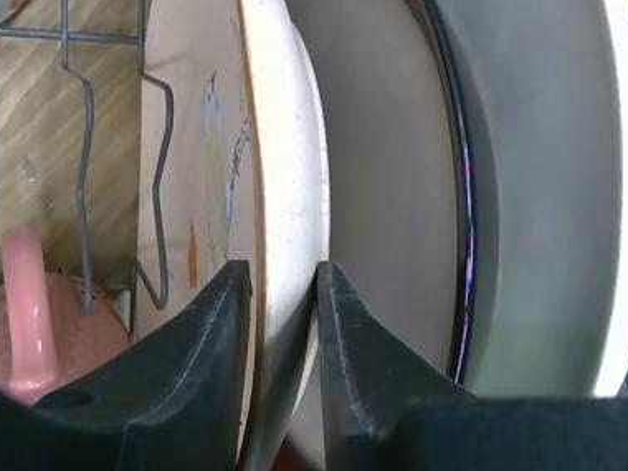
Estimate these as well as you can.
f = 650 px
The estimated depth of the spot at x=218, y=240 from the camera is 0.199 m.
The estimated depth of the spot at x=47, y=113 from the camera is 0.277 m.
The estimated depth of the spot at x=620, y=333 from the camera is 0.117 m.
